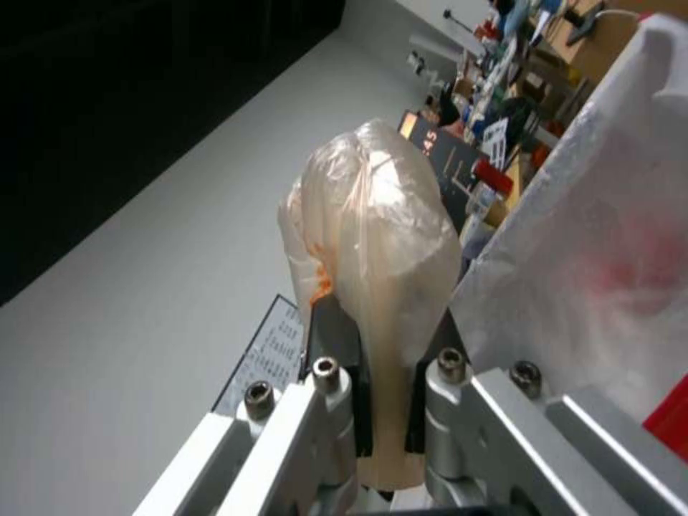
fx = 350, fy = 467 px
- Tell me the distance from the viewpoint to the spot at pixel <370, 190>. [millimeters] Reply in plain English.
- Maybe 116 mm.
- Tell me the distance from the viewpoint to the spot at pixel <357, 165>. [millimeters] Reply in plain English.
- Maybe 121 mm.
- Tell me the distance from the viewpoint to the spot at pixel <351, 164>. [millimeters] Reply in plain English.
- Maybe 122 mm.
